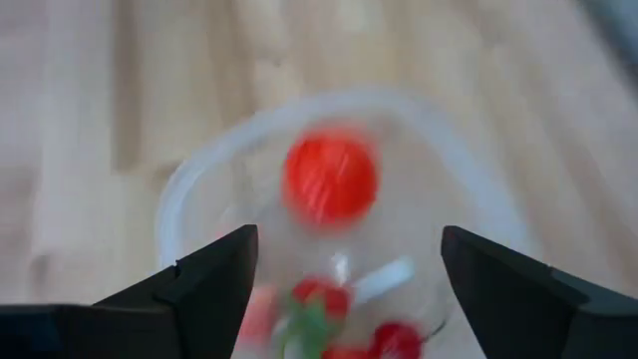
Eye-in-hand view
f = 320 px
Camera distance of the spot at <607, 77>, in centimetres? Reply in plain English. The spot at <607, 77> has a depth from the camera of 29.7cm.
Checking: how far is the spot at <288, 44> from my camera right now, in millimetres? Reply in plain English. Along the camera's viewing axis, the spot at <288, 44> is 298mm out.
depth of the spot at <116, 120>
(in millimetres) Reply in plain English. The spot at <116, 120> sits 260mm from the camera.
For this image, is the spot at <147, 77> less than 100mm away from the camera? No.
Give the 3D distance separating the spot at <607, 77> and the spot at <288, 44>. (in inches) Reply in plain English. The estimated distance from the spot at <288, 44> to the spot at <607, 77> is 11.7in.
